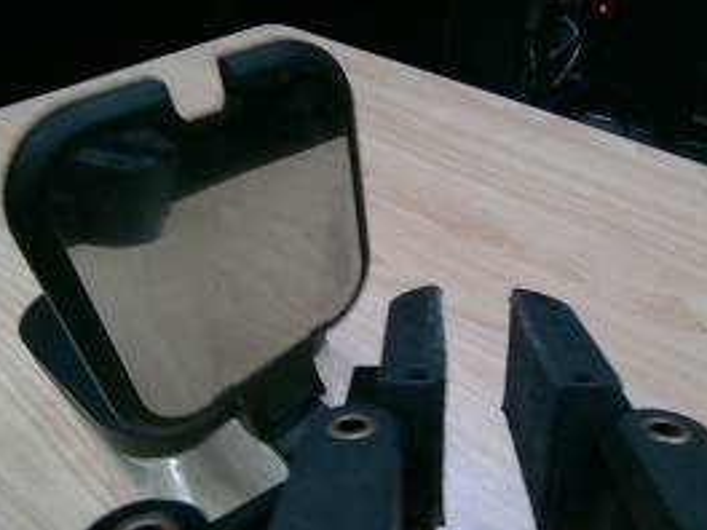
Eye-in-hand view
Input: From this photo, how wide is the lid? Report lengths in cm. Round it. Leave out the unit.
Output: 7
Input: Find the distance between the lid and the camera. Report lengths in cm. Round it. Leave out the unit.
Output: 12
